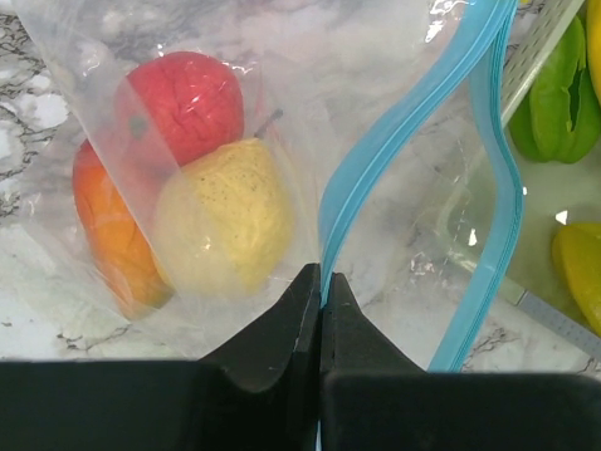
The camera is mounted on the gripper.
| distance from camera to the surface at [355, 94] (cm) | 33.1 |
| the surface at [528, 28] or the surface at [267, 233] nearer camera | surface at [267, 233] |
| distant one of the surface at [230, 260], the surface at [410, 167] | surface at [410, 167] |
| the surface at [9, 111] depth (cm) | 32.2 |
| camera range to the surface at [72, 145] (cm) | 32.5 |
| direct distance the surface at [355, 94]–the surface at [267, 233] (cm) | 13.6 |
